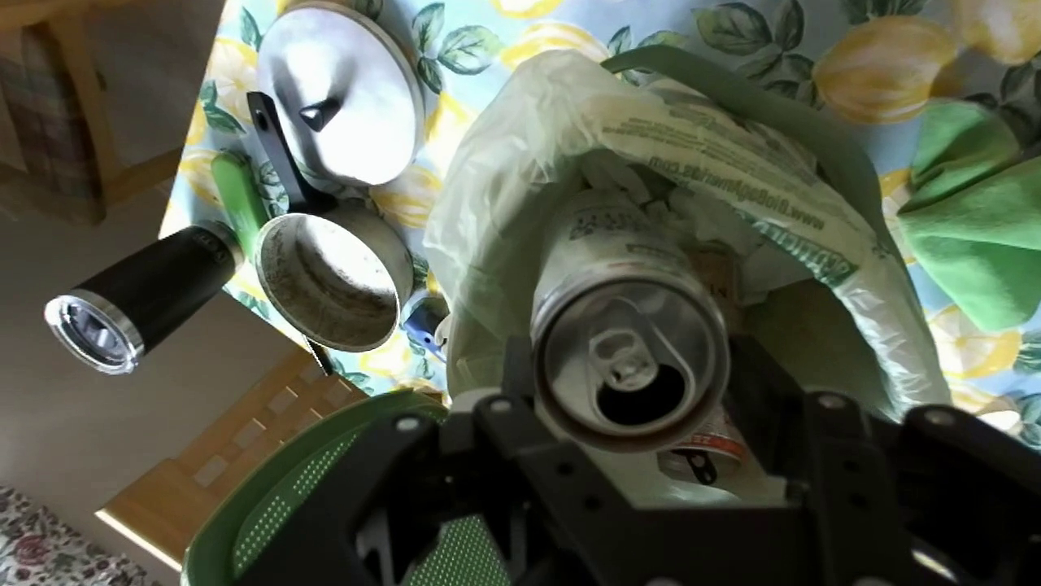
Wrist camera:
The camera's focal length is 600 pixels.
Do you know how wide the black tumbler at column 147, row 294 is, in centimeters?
8.7
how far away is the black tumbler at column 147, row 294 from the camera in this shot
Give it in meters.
0.588
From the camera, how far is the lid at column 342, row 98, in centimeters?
51.3
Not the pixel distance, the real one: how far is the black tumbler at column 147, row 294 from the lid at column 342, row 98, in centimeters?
28.2
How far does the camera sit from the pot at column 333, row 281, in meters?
0.676
